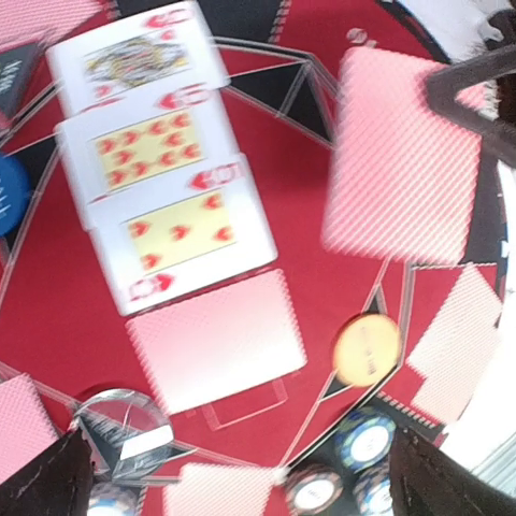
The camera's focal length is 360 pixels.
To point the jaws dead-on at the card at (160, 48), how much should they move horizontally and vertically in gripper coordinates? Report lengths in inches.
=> Left: 1.7 in; up: 4.9 in
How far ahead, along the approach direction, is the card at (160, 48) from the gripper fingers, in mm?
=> 151 mm
